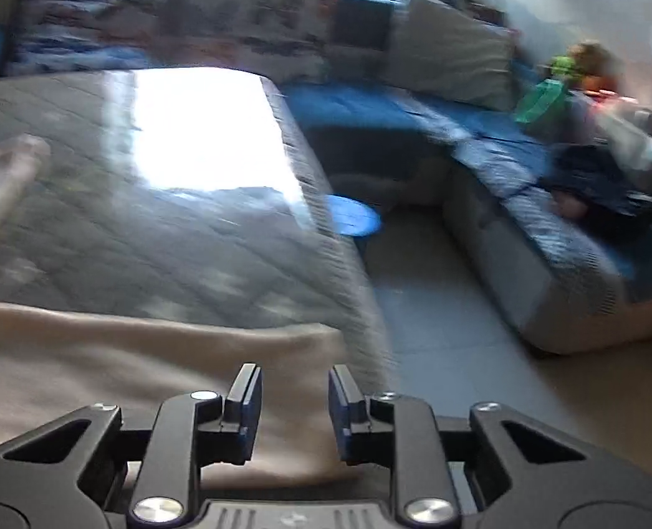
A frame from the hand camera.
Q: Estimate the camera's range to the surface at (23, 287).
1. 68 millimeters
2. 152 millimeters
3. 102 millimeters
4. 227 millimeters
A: 4
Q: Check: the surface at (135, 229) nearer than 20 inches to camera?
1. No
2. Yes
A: 2
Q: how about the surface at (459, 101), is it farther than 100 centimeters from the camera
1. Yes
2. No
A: 1
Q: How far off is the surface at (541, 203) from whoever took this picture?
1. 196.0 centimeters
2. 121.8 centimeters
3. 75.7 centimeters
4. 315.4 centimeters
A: 2
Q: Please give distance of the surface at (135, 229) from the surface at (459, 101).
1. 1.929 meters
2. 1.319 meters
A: 1
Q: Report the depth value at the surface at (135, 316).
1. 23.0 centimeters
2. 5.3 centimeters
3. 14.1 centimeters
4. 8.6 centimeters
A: 1
